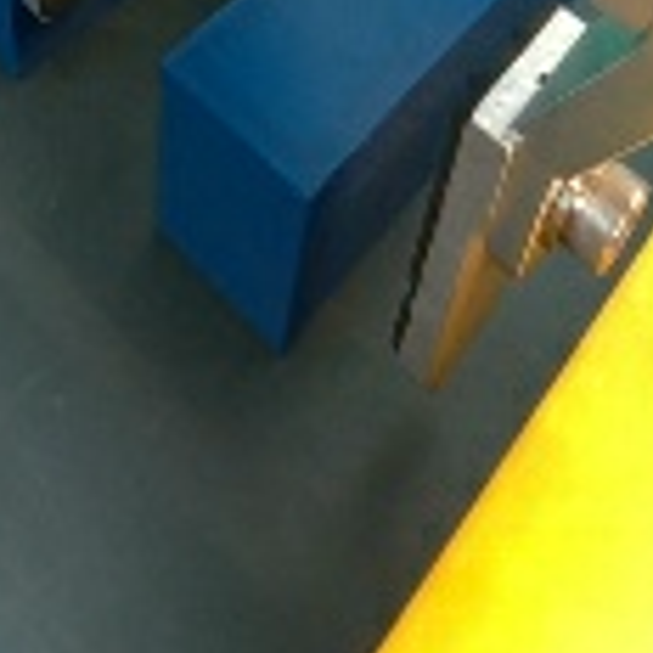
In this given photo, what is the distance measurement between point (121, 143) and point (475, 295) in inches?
2.89

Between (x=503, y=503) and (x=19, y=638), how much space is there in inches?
2.67

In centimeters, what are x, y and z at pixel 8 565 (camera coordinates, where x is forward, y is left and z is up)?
(12.5, 4.7, -2.7)

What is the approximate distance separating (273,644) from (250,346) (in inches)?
1.55

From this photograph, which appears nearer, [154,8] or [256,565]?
[256,565]

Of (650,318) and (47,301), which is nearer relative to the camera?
(650,318)

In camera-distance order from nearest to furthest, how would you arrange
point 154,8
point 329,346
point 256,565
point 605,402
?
1. point 605,402
2. point 256,565
3. point 329,346
4. point 154,8

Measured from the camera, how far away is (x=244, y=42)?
140 millimetres

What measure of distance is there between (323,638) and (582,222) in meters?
0.056

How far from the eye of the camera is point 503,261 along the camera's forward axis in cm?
12.0

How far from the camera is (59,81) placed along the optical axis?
0.560ft

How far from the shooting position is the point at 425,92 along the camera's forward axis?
14.8 cm

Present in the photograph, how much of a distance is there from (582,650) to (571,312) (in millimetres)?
78

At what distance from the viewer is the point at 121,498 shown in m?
0.133

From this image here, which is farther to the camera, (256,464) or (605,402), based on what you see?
(256,464)

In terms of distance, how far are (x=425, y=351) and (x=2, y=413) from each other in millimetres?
66

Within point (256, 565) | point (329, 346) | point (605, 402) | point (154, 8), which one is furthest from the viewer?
point (154, 8)

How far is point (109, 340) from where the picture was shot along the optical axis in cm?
14.6

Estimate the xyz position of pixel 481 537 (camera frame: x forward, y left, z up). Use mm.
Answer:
(100, -16, -17)

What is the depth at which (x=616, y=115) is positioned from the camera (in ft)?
0.348

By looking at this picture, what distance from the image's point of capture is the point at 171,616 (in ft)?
0.416

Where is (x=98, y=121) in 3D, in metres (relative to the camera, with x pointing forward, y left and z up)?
(0.167, 0.044, 0.030)

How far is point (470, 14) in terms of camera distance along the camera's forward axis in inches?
6.02
